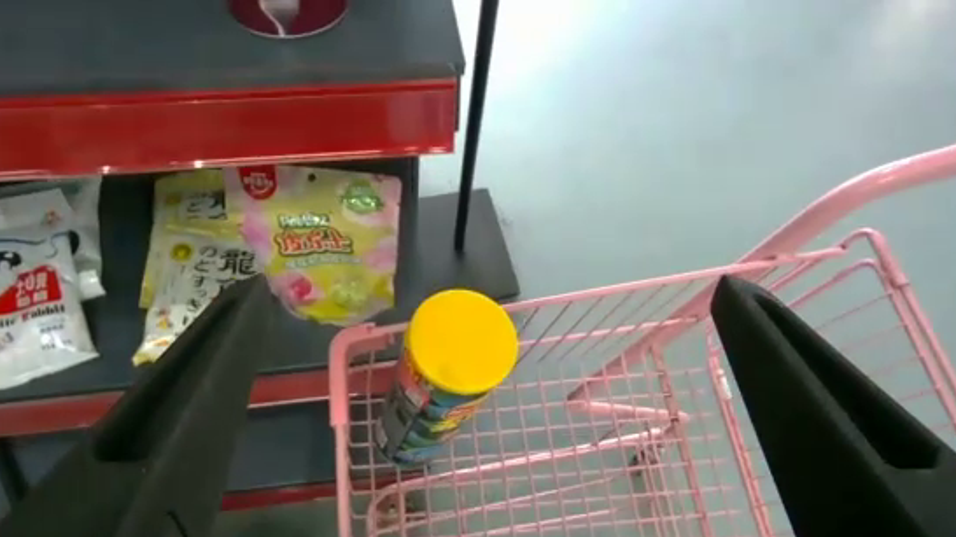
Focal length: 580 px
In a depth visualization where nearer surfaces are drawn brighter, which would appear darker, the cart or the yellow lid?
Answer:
the cart
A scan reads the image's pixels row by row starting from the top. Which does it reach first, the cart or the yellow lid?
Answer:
the yellow lid
